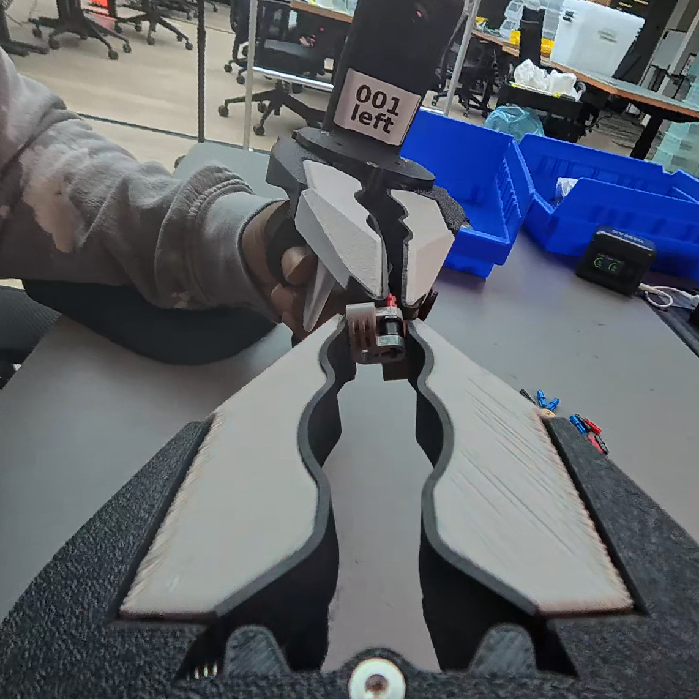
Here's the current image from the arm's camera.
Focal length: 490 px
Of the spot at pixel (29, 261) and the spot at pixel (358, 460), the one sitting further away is the spot at pixel (29, 261).
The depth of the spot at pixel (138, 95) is 3412 mm.
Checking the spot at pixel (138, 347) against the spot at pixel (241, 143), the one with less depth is the spot at pixel (138, 347).
